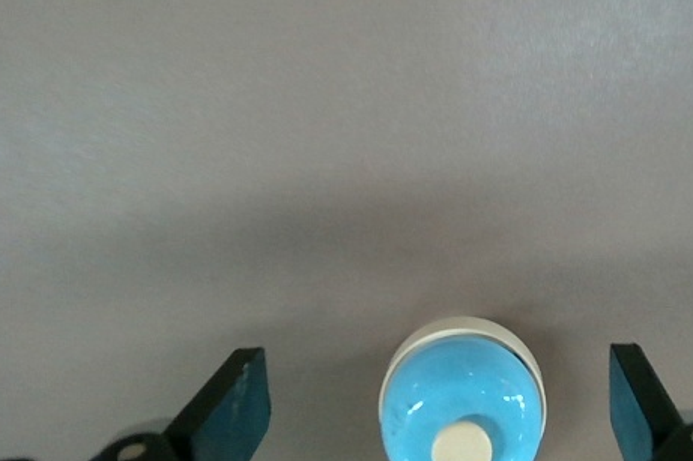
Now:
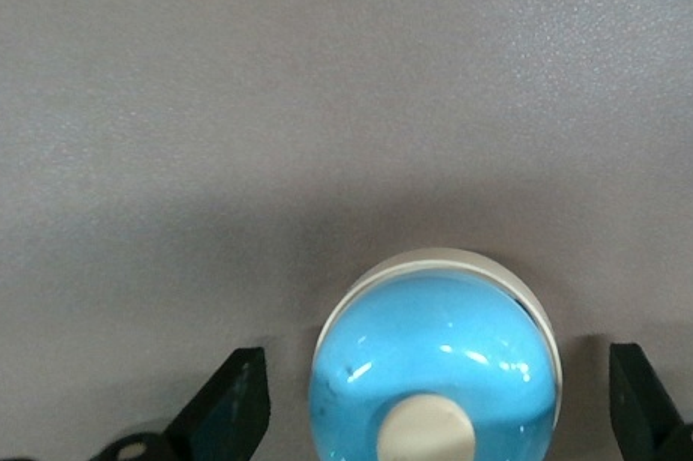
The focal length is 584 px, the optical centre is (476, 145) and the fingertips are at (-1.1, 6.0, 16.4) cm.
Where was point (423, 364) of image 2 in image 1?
[457, 402]
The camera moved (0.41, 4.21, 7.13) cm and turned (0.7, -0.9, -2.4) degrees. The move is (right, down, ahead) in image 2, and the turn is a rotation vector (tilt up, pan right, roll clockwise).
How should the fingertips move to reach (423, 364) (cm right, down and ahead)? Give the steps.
In image 1: (457, 402)
Lens distortion: small
With the camera's turn undone = (457, 402) rotated by (-0.7, 0.9, 2.4) degrees = (455, 410)
Parallax in y = 410 - 364 = 46 px
Pixels from centre = 410 - 145 = 265 px
Depth = (focal length * move down - pixels from centre * move ahead) / parallax = (584 * 4.21 - 265 * 7.13) / 46 = (2458.64 - 1889.45) / 46 = 569.19 / 46 = 12.4 cm
Right of the camera = (x - centre x) * depth / focal length = (423 - 476) * 12.4 / 584 = -1.1 cm
Down from the camera = (y - centre y) * depth / focal length = (364 - 145) * 12.4 / 584 = 4.6 cm
From the fingertips = (right, down, depth) - fingertips = (-1.1, 4.6, 12.4) - (-1.1, 6.0, 16.4) = (0.0, -1.4, -4.0) cm
Is that point where the fingertips would close? maybe
